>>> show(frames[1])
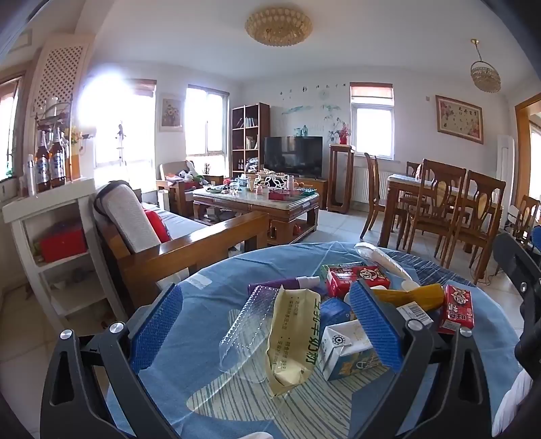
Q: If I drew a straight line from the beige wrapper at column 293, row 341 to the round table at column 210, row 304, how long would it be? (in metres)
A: ~0.14 m
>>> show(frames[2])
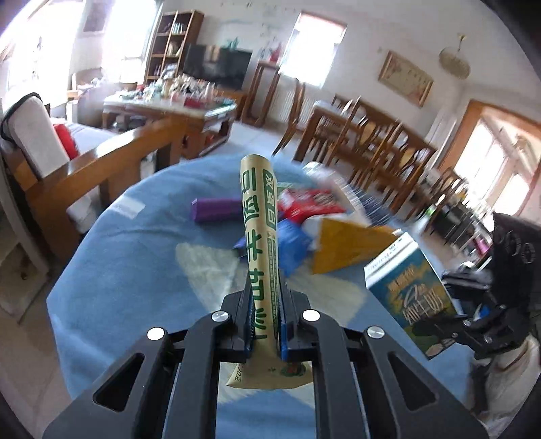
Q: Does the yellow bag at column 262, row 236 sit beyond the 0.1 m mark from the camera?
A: no
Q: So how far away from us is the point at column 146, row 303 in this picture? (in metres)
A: 0.15 m from the camera.
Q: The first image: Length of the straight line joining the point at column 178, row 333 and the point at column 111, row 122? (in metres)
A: My estimate is 3.70 m.
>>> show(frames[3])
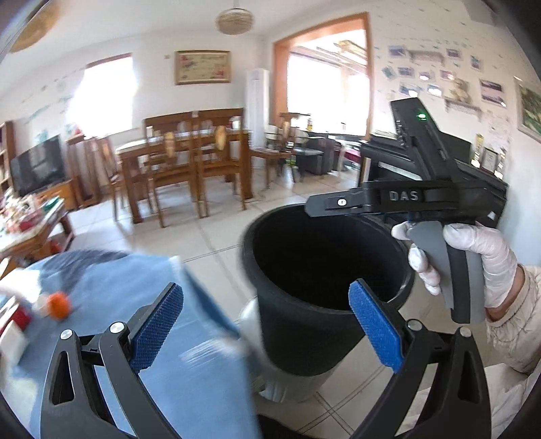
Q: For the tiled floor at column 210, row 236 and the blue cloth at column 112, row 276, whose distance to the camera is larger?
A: The tiled floor is further.
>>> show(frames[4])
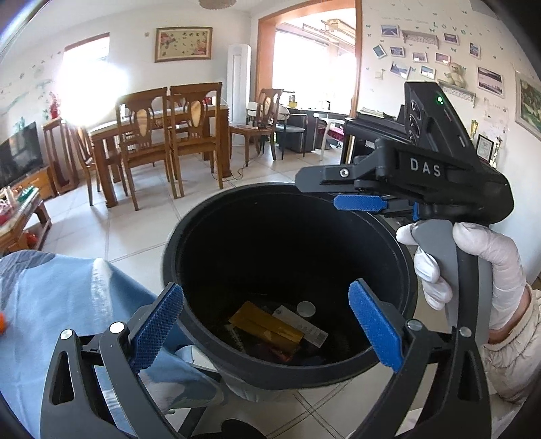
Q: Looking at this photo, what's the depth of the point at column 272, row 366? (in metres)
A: About 0.13 m.
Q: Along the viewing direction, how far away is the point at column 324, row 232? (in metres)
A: Looks like 0.37 m.
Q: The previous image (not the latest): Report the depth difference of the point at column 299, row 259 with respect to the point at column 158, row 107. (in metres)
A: Something like -2.44 m.
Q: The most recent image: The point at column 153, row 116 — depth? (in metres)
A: 1.42 m.
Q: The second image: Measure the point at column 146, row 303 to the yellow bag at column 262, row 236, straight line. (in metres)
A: About 0.14 m.
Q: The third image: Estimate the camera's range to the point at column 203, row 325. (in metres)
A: The depth is 0.20 m.
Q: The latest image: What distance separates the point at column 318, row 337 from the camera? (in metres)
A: That's 0.37 m.
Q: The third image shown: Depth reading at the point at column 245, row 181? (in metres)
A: About 2.36 m from the camera.
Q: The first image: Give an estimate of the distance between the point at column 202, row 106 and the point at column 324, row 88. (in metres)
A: Roughly 2.58 m in a straight line.
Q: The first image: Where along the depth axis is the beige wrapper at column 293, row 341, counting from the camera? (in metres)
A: It's about 0.18 m away.
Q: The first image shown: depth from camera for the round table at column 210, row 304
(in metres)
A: Roughly 0.28 m.
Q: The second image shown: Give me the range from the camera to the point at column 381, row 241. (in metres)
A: About 0.26 m from the camera.
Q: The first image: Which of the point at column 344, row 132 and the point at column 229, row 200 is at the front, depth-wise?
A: The closer one is the point at column 229, row 200.
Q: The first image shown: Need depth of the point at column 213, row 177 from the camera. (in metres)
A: Roughly 3.48 m from the viewpoint.
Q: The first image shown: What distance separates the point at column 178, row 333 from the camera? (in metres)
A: It's roughly 0.22 m from the lens.
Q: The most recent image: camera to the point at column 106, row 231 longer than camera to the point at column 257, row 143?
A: no
